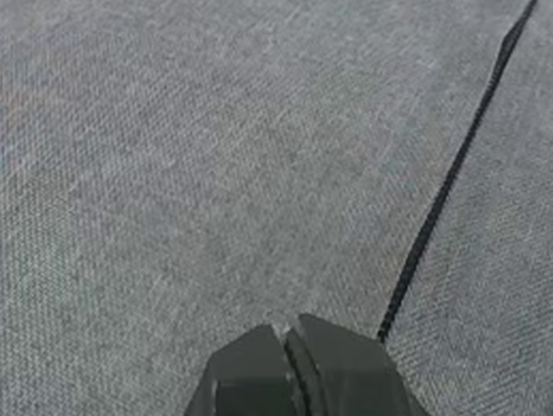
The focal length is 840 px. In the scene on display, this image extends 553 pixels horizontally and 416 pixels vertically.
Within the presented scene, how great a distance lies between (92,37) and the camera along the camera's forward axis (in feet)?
0.496

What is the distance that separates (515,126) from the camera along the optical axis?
14.1 centimetres

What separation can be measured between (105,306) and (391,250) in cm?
3.9

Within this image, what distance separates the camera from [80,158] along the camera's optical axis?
0.124 metres

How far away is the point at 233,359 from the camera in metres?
0.081

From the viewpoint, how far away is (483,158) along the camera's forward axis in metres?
0.133

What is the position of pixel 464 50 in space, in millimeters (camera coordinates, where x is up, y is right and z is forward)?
(28, 33, 156)

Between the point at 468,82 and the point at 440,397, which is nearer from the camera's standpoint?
the point at 440,397

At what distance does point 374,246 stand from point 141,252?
3.2 centimetres

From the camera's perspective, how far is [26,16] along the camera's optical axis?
158 mm

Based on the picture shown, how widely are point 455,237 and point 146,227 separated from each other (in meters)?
0.043

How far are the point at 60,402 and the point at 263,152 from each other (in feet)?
0.169

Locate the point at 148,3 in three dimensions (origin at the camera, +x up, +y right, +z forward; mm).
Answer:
(39, -25, 162)

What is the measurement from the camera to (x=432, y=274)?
0.373ft

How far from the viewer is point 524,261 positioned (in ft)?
0.381

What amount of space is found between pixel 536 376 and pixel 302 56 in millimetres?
72

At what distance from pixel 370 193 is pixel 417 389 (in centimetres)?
3.5

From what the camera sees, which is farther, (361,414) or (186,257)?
(186,257)

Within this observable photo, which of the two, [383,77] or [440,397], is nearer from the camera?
[440,397]

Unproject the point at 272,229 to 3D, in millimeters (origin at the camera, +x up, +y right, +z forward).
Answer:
(-3, -1, 117)

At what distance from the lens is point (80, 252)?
4.31 inches
